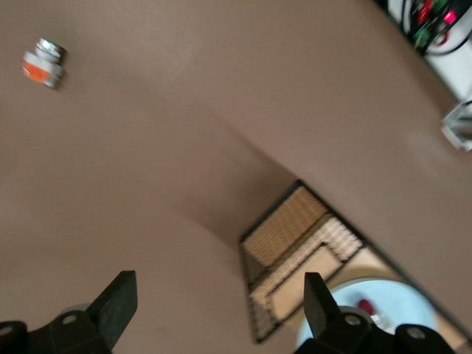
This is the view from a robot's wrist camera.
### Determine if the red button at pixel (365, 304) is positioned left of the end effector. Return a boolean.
False

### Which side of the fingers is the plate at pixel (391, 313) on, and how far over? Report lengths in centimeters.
22.2 cm right.

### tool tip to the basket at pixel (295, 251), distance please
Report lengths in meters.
0.217 m.

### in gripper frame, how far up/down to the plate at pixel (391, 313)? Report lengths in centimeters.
14.3 cm down.

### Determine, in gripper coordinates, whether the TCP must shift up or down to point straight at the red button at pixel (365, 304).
Down.

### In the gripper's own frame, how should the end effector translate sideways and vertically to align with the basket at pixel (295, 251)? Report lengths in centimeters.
8.2 cm right; 4.5 cm down.

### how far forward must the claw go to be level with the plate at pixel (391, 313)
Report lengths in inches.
8.5 in.

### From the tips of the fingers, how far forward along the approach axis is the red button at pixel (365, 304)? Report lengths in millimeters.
209 mm.

